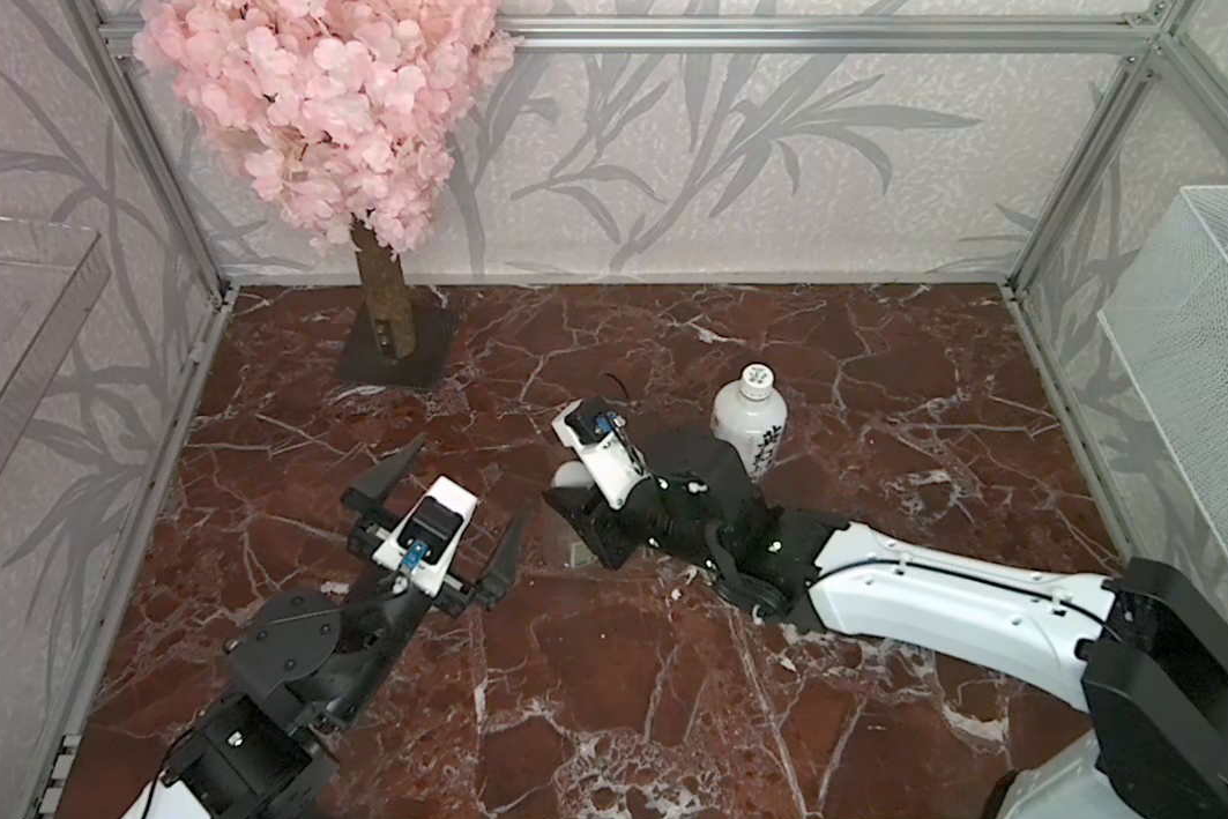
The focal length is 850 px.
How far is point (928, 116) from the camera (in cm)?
107.4
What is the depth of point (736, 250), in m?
1.24
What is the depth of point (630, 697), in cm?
86.0
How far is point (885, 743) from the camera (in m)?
0.84
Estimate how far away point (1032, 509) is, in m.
1.00
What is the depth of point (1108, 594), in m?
0.47
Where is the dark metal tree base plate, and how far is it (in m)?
(363, 360), 1.136 m
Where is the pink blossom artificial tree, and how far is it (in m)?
(352, 61), 0.650 m
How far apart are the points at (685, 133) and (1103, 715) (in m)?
0.82
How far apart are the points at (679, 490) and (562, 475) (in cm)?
19.1
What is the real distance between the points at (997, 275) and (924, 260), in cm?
11.3
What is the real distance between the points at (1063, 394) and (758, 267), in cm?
44.8
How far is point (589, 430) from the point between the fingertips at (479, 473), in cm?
9.5
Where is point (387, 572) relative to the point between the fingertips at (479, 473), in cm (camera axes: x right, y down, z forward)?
-5.7, 6.1, -7.4
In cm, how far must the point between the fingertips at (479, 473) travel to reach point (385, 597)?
12.7
